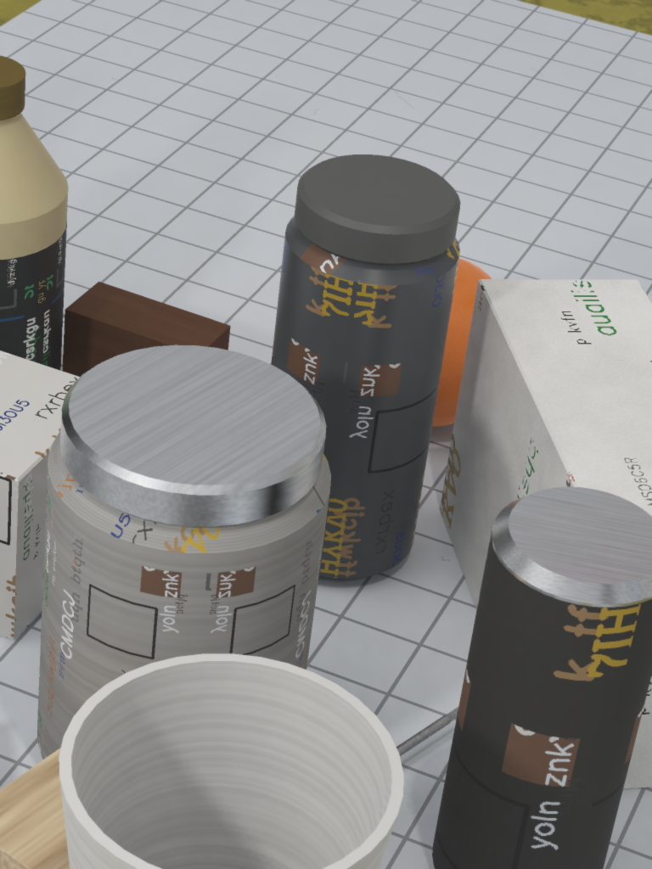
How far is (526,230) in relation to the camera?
3.367 feet

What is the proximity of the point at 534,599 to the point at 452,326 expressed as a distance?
0.878 ft

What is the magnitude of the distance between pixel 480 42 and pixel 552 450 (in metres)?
0.57

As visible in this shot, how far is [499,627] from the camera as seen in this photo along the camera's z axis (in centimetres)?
59.2

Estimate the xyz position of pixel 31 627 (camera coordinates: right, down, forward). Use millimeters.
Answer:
(-103, 68, 741)

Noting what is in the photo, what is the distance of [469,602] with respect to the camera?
0.78m

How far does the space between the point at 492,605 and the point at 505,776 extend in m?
0.06

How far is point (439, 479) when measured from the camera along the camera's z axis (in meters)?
0.84

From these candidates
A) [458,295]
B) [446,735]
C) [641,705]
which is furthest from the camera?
[458,295]

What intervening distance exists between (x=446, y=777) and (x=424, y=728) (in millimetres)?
62

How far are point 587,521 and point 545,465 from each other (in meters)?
0.10

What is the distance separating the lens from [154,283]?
37.27 inches

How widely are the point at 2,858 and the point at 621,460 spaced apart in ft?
0.76

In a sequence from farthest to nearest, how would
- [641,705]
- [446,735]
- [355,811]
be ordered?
[446,735] → [641,705] → [355,811]

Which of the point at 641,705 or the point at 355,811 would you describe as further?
the point at 641,705

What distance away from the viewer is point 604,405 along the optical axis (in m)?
0.70

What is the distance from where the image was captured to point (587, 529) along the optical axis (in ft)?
1.95

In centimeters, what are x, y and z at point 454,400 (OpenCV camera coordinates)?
(5.1, -1.4, 84.1)

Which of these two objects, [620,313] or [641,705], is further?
[620,313]

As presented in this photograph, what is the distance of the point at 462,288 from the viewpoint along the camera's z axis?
0.84 meters

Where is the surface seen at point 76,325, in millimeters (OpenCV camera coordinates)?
(-100, -44, 847)

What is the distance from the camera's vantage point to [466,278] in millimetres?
844
